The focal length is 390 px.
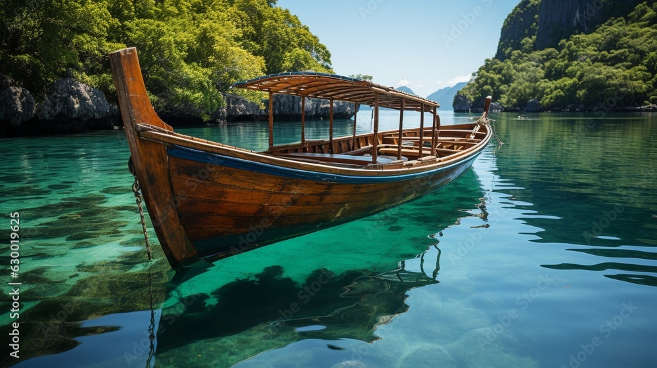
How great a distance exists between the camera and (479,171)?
14672 mm

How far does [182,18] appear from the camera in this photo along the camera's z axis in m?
37.6

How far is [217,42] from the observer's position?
36.3 metres

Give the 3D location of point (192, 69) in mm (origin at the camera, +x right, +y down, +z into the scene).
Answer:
(-11492, -9655, 32969)

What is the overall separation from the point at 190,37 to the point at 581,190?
3330 centimetres

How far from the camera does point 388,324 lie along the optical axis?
14.5ft

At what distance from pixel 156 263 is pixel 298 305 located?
2515 millimetres

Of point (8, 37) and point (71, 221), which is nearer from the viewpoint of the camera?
point (71, 221)

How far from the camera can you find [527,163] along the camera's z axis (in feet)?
51.8

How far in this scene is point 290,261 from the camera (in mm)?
6156

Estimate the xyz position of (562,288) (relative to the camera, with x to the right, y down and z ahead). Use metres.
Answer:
(3.12, 1.40, 5.20)

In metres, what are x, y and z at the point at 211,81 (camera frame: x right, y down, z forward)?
(-10.49, -9.19, 35.00)

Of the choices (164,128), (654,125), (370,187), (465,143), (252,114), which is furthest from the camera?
(252,114)

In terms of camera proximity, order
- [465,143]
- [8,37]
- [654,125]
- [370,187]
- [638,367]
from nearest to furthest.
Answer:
[638,367]
[370,187]
[465,143]
[8,37]
[654,125]

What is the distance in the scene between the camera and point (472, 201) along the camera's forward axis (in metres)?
10.2

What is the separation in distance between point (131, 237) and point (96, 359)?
3672 mm

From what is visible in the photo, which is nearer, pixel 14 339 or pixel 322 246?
pixel 14 339

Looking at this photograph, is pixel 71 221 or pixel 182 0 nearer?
pixel 71 221

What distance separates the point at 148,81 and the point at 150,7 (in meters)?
6.20

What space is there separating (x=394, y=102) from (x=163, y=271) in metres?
6.17

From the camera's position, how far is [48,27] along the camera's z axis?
24.0 m

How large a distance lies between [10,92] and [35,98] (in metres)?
2.61

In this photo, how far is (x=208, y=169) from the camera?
15.4ft
